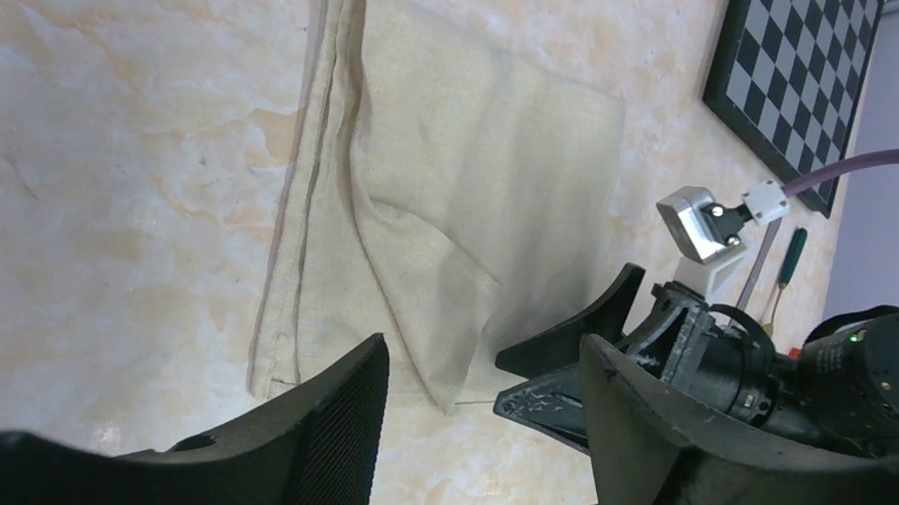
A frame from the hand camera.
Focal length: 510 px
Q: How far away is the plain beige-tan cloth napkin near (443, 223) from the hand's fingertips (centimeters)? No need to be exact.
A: Around 20 centimeters.
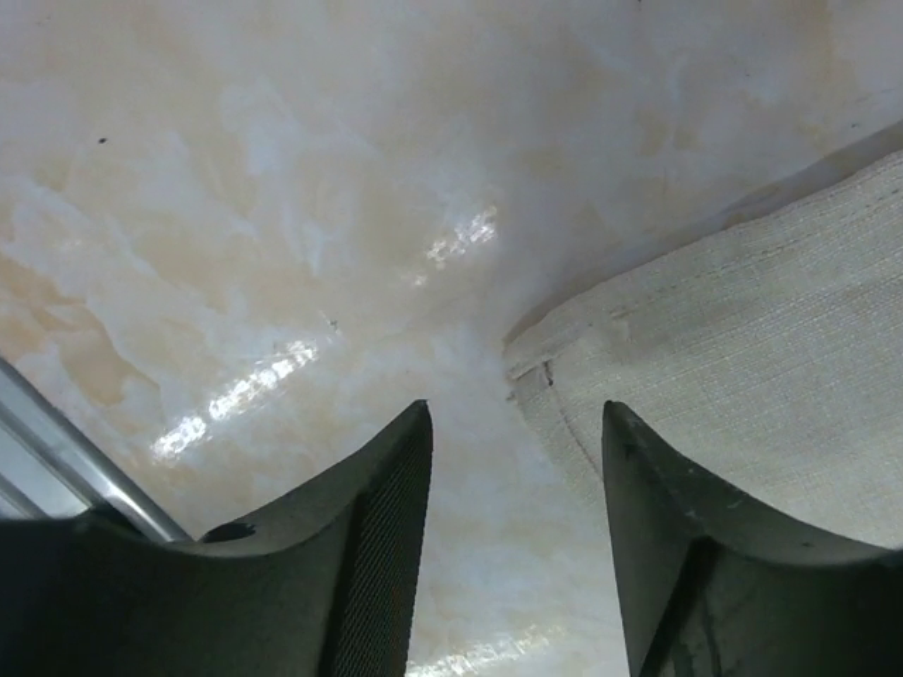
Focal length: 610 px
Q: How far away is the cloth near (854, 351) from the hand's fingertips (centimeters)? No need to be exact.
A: Around 9 centimeters.
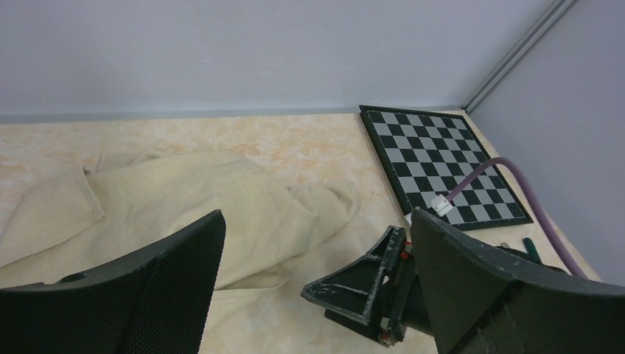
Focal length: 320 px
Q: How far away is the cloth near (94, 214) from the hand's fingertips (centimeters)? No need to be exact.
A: Around 38 centimeters.
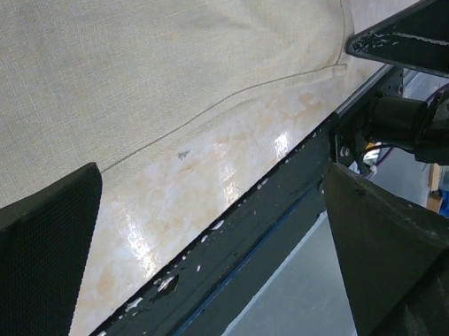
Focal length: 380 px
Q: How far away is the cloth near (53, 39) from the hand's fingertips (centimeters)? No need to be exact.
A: Around 11 centimeters.
